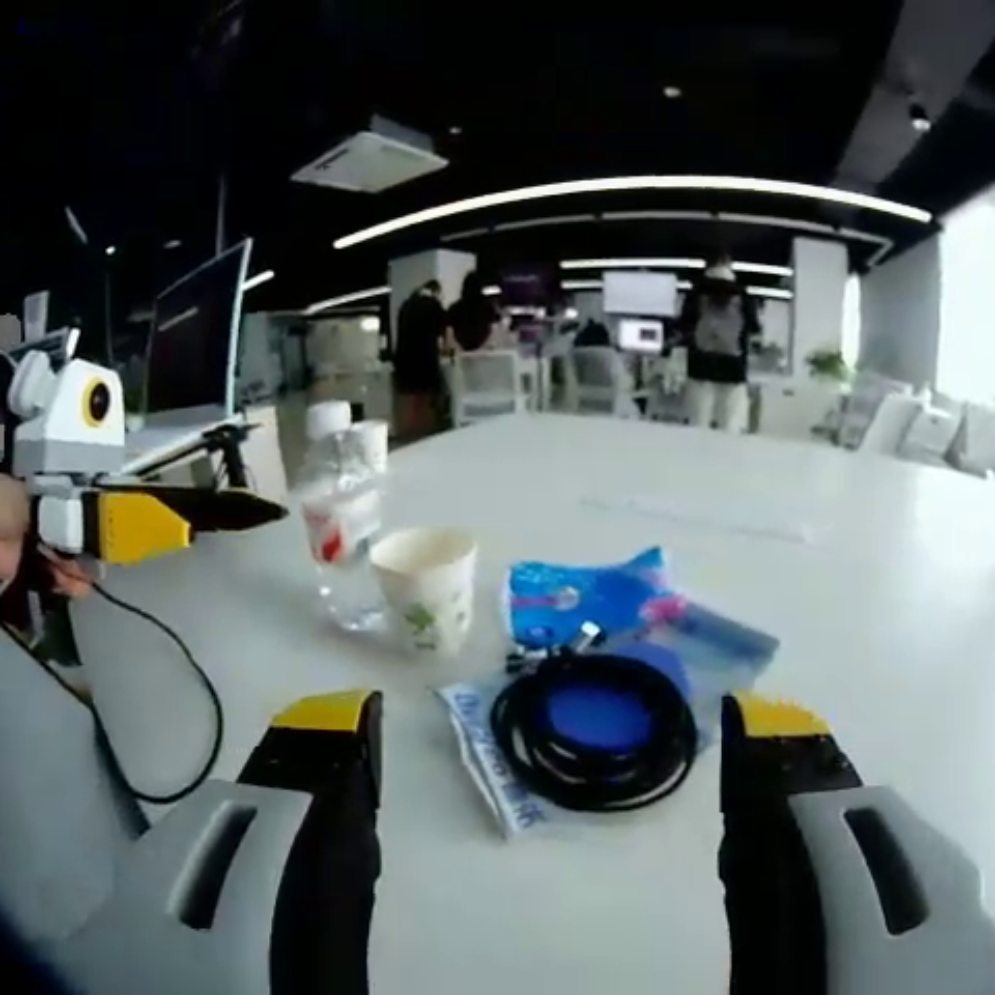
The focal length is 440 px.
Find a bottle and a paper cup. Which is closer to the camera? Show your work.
Bottle: pixel (340, 488), depth ≈ 28.5 cm
Paper cup: pixel (413, 554), depth ≈ 31.6 cm
Depths: 28.5 < 31.6
Closer: bottle
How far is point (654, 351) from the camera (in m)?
3.309
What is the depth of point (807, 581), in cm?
37.8
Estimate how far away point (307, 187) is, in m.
2.798
